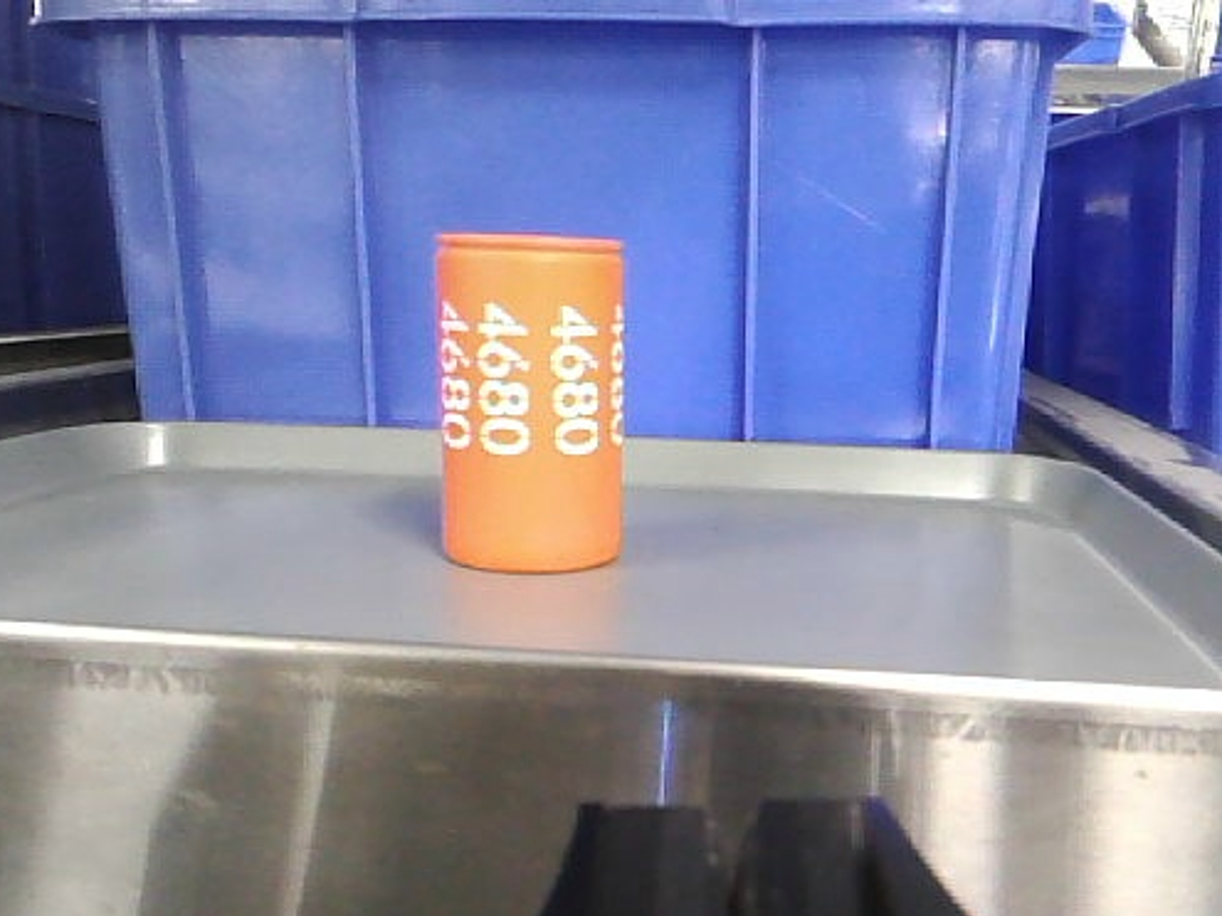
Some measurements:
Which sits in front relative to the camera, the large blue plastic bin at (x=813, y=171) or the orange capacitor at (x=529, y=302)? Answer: the orange capacitor
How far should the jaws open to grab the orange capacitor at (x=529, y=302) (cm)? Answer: 4 centimeters
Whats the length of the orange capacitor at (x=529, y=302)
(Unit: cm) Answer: 8 centimeters
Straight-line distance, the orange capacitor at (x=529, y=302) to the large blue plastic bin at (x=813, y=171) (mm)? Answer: 170 millimeters
